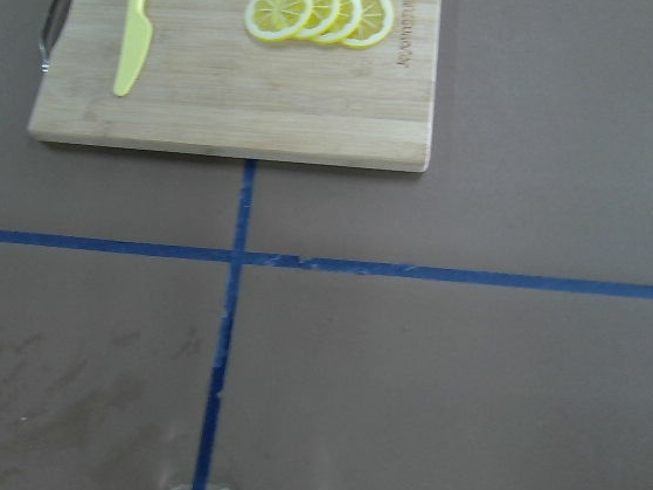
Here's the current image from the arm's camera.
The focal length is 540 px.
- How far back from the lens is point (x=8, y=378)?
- I'd estimate 15.7 inches.
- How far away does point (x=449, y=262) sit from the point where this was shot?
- Estimated at 16.3 inches.
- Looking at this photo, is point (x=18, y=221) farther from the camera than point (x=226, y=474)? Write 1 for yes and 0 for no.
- 1
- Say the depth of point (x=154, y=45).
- It's roughly 18.0 inches from the lens.
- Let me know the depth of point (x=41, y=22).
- I'd say 19.3 inches.
